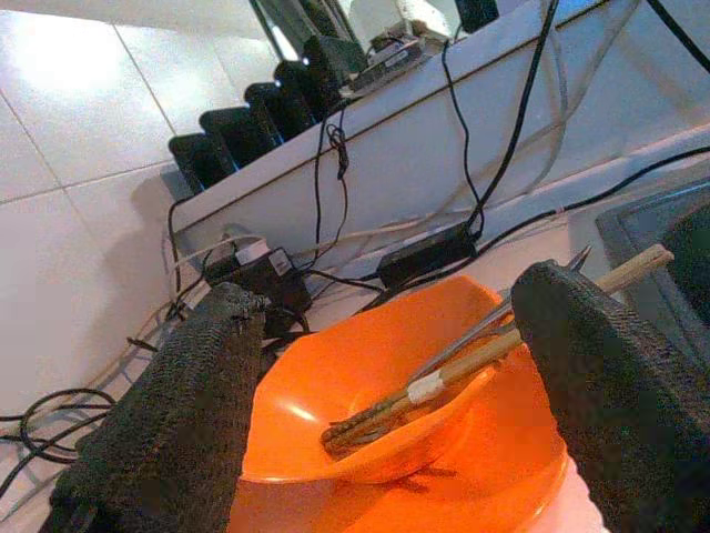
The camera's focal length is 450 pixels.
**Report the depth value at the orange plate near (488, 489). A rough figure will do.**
21 centimetres

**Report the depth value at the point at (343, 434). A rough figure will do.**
29 centimetres

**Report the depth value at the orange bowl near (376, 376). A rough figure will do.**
34 centimetres

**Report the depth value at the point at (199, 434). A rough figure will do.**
7 centimetres

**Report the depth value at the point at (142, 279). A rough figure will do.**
71 centimetres

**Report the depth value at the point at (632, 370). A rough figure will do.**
7 centimetres

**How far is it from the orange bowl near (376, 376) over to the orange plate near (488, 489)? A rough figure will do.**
14 centimetres

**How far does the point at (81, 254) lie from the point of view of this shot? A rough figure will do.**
64 centimetres

